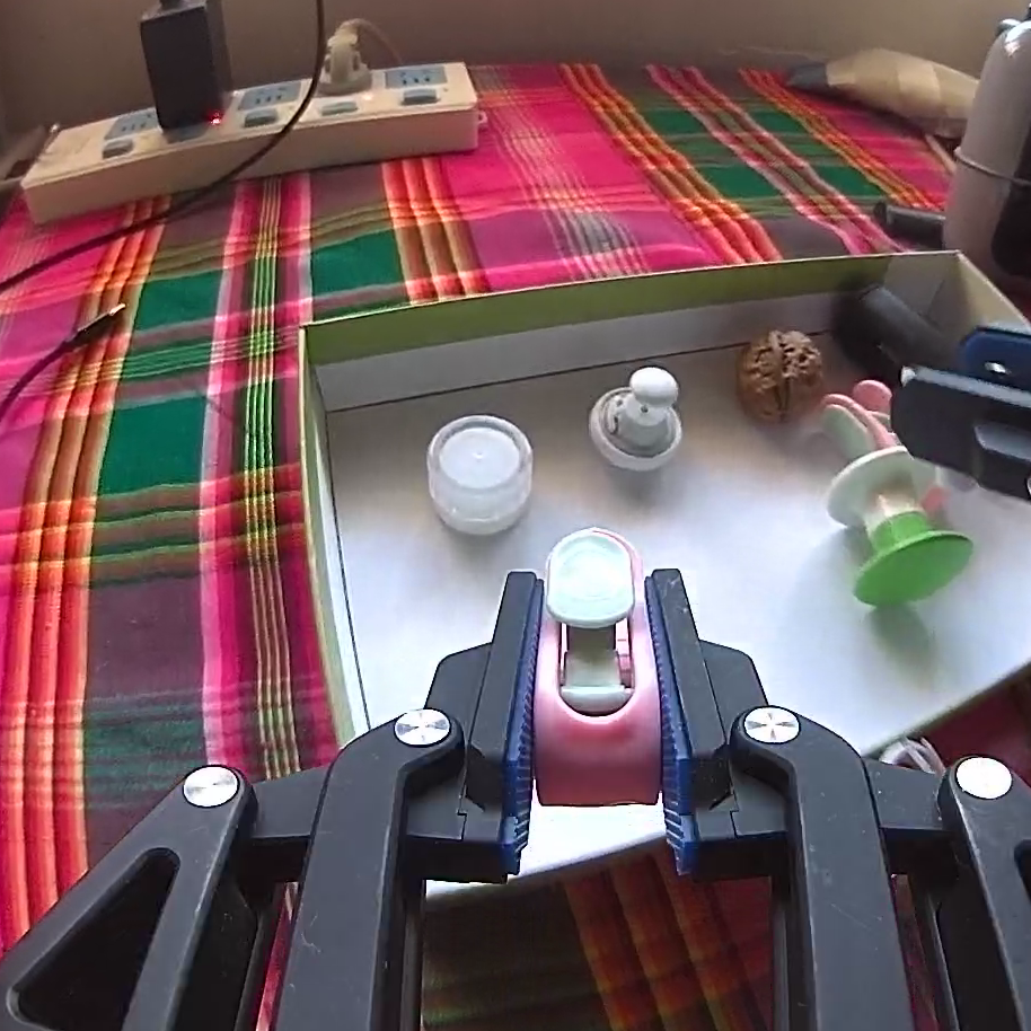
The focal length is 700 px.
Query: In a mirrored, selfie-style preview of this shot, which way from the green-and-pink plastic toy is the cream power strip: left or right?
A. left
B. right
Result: B
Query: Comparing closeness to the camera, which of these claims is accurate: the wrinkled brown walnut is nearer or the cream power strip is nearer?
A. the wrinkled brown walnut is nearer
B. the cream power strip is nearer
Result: A
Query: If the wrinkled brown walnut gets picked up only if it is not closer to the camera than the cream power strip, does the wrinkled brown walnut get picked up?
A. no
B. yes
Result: A
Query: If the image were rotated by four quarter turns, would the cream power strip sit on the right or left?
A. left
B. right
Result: A
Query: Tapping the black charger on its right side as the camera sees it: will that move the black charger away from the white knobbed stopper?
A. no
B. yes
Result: B
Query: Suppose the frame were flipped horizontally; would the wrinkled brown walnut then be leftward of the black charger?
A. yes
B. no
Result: A
